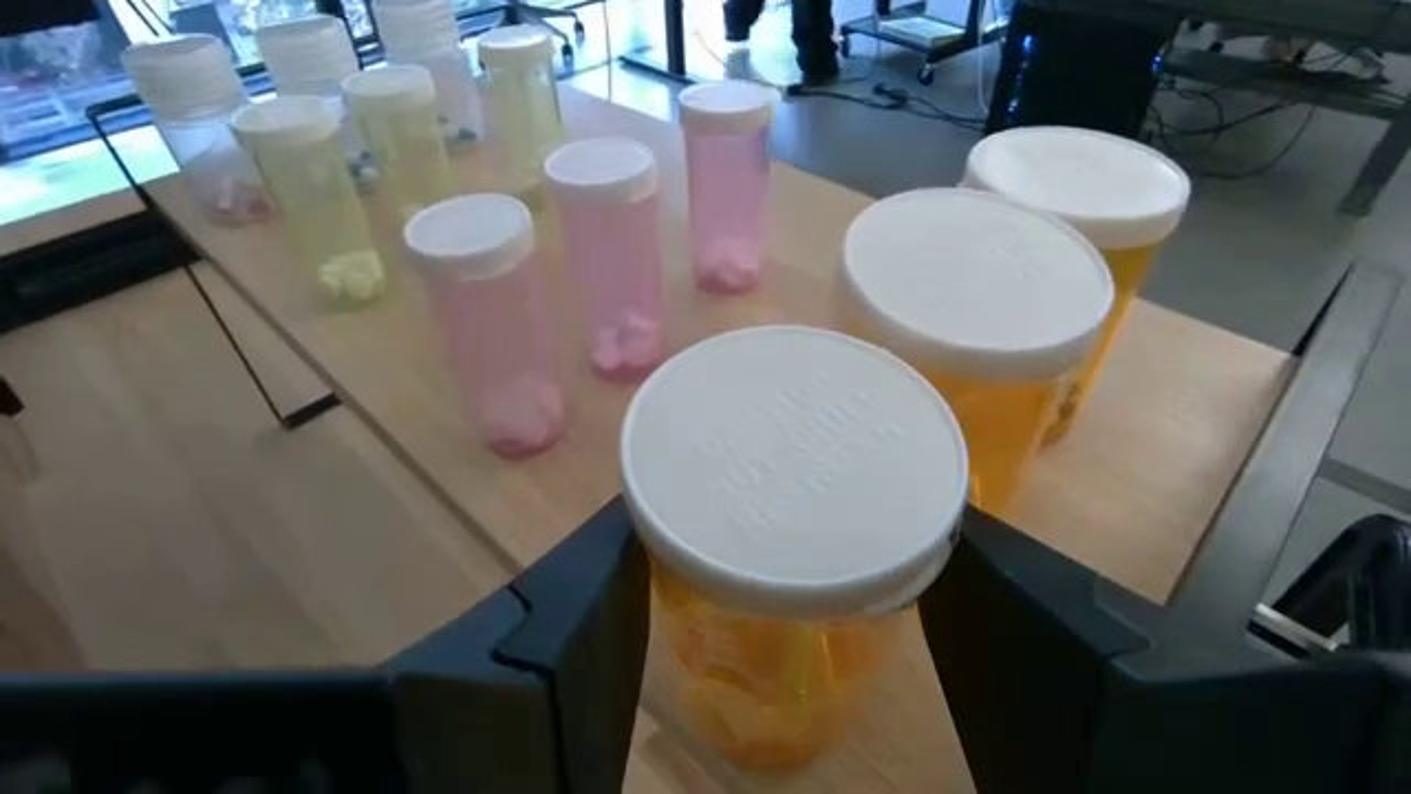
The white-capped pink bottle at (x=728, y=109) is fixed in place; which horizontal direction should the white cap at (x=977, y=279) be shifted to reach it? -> left
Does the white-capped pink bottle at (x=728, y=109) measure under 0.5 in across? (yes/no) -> no
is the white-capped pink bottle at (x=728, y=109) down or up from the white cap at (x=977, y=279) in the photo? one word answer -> up
